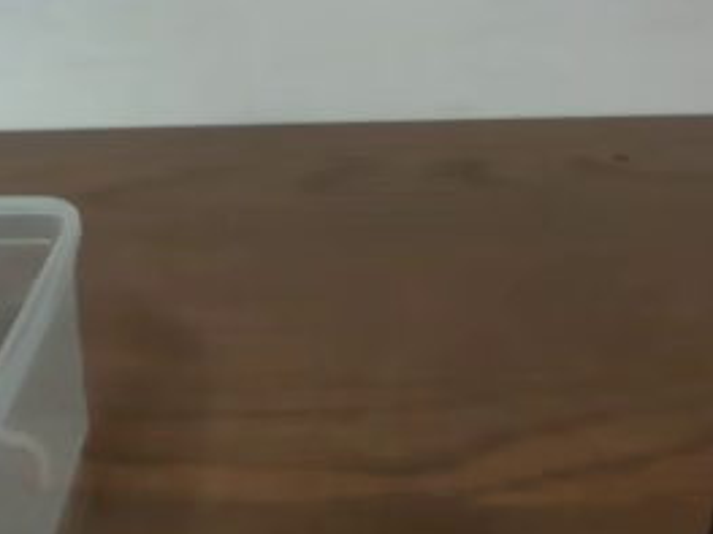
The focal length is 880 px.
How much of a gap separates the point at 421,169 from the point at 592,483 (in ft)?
0.880

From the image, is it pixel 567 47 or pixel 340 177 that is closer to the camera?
pixel 340 177

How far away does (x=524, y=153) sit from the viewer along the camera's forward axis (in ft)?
1.903

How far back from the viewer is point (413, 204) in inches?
20.60

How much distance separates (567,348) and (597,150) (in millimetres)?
216

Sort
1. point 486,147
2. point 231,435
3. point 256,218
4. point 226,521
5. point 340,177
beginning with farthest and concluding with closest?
point 486,147 > point 340,177 > point 256,218 > point 231,435 > point 226,521

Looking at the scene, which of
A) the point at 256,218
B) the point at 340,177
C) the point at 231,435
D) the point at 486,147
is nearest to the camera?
the point at 231,435

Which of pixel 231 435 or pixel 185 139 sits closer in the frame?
pixel 231 435

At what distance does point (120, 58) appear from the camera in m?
0.576

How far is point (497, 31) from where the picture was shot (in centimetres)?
58.0

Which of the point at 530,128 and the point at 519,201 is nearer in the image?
the point at 519,201

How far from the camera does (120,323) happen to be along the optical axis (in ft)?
1.379

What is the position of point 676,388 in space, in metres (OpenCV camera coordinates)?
(0.134, 0.051, 0.386)

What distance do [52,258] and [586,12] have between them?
41.7cm

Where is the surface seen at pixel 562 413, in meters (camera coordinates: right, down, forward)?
(0.083, 0.060, 0.371)

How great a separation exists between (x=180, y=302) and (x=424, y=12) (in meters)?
0.261

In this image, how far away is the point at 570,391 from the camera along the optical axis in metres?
0.383

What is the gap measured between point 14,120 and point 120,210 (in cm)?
14.6

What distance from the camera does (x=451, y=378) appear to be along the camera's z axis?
1.280ft

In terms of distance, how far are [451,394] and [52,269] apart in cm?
17.9

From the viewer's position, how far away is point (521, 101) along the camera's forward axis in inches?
24.00

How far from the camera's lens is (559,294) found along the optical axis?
17.50 inches

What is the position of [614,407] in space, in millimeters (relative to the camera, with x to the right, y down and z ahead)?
(105, 58, 375)
